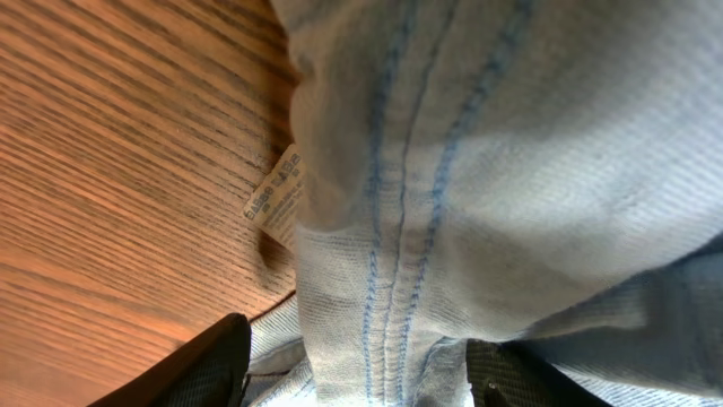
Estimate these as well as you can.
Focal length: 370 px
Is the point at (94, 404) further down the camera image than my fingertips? yes
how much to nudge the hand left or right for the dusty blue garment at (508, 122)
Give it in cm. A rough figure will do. right by 2 cm
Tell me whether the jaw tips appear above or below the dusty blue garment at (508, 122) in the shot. below
